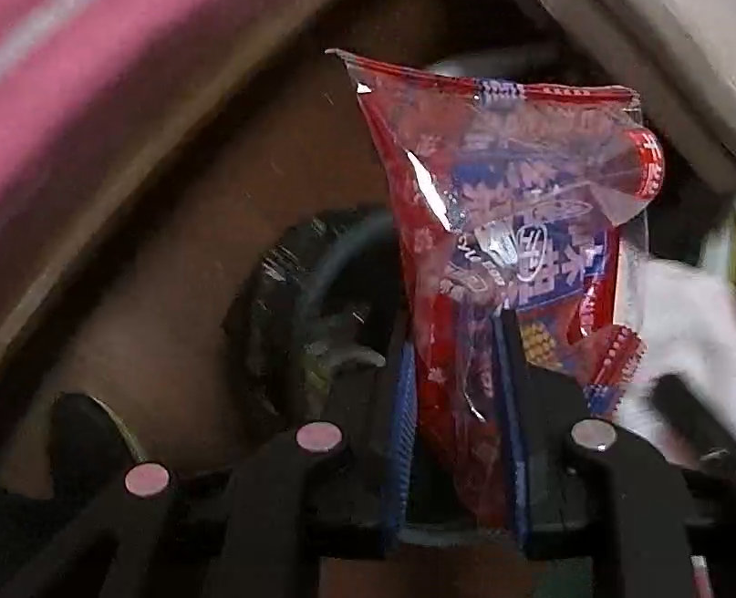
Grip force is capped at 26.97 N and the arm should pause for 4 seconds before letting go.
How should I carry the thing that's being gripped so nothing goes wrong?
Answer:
Hold it gently but firmly, since the thin, crinkly plastic could slip or crumple further.
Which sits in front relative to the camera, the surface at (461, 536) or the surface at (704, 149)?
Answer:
The surface at (461, 536)
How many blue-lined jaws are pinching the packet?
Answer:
There are two.
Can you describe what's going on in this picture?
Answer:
A black gripper with blue-lined jaws is holding up a shiny red and clear plastic packet printed with blue and white lettering. Below it is a dark, cluttered area with what looks like a black plastic bag and something white to the right. A pink surface fills the upper left corner.
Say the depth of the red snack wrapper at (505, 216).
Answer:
130 millimetres
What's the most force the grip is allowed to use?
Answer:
26.97 N
